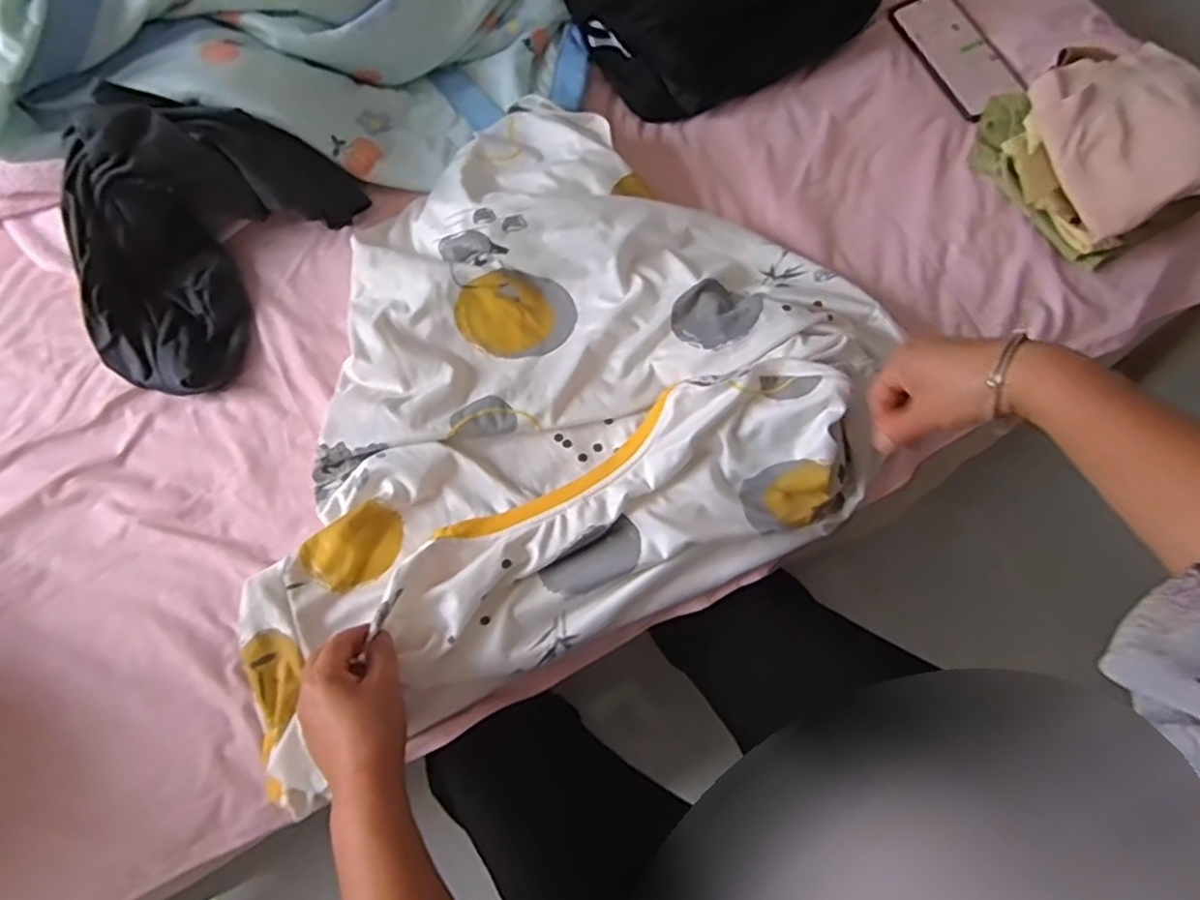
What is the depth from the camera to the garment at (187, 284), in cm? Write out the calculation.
Opposite edges: (286, 131), (105, 364)
Physical size parallel to the image plane: about 25.4 cm
Apparent size = sqrt((286 - 105)^2 + (364 - 131)^2) = 295 px
Focal length: about 720 px
Depth = focal length * physical size / apparent size = 720 * 25.4 / 295 = 62.0 cm
